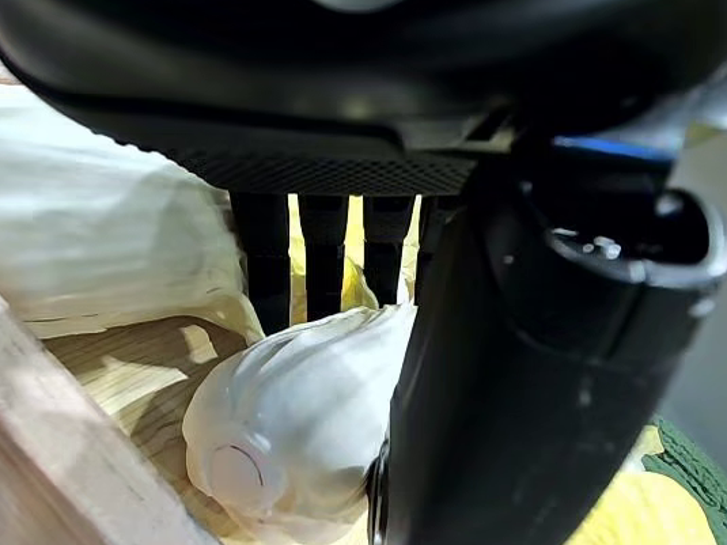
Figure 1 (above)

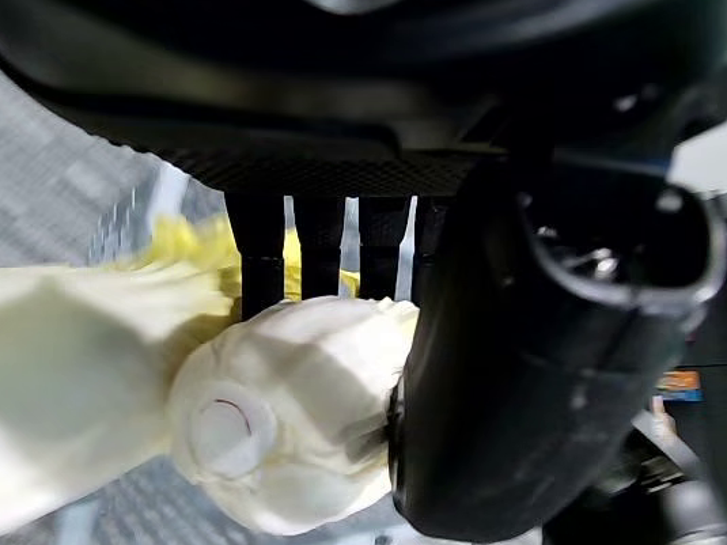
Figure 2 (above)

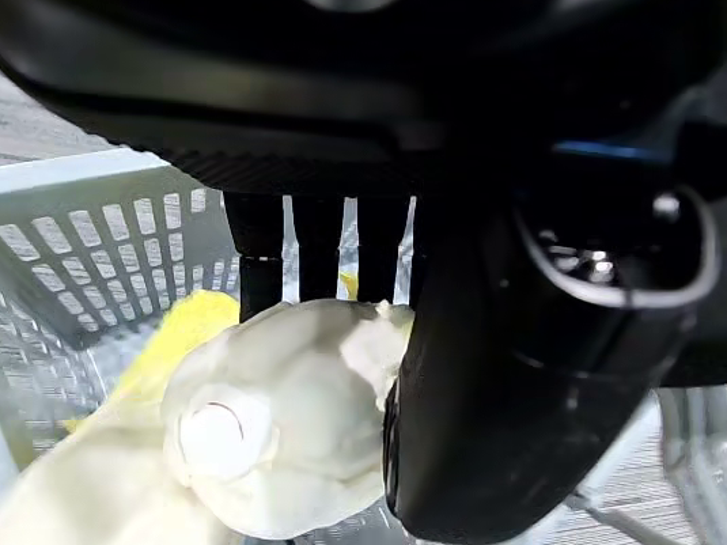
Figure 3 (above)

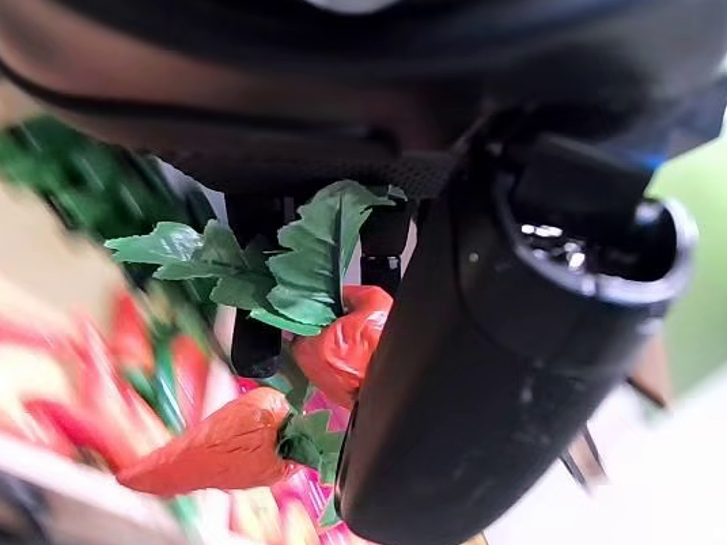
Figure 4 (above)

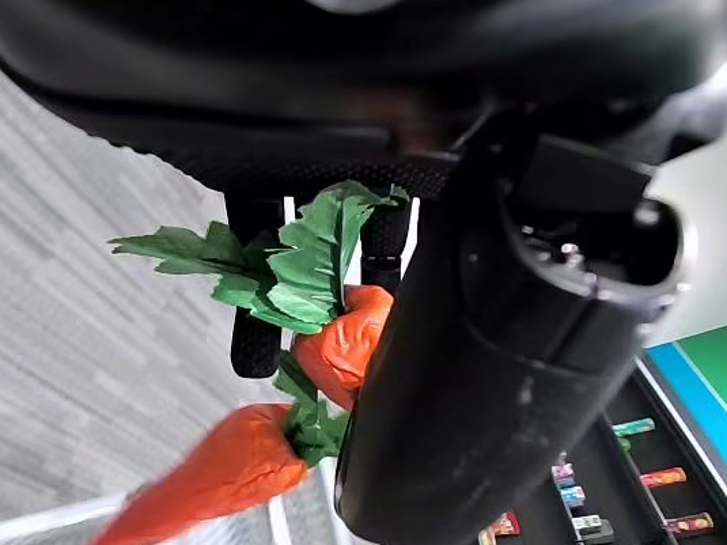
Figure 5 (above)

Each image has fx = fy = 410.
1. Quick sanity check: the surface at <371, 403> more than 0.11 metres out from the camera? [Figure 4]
No
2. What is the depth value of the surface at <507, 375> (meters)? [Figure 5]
0.06 metres
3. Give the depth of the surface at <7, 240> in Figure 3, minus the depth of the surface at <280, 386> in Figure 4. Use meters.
0.09 metres
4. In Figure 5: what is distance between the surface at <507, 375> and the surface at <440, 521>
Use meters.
0.04 metres
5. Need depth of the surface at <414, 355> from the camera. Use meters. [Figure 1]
0.07 metres
